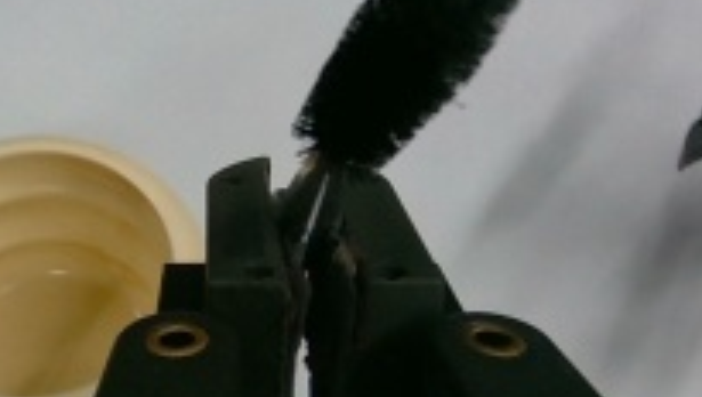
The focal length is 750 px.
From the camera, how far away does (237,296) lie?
0.264 feet

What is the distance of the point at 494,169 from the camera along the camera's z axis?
15.56 inches

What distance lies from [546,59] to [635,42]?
0.066 meters

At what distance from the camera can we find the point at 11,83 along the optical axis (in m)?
0.338

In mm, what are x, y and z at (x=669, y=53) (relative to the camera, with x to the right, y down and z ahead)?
(186, -87, 481)

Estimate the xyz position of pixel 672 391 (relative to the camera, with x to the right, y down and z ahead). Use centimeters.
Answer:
(14.0, 8.6, 35.7)

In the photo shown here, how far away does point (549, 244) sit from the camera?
1.247 feet

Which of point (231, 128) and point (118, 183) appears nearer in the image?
point (118, 183)

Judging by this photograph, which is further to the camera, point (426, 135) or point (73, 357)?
point (426, 135)

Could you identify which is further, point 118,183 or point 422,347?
point 118,183

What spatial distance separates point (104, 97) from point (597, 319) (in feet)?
0.836

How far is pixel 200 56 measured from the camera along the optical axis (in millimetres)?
379

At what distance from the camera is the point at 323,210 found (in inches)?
3.73

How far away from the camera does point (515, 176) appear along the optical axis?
396mm

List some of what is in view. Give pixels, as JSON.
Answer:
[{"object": "black bristle brush", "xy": [412, 39]}]

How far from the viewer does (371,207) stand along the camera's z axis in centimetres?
9.9

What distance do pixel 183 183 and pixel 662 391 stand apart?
0.233 metres
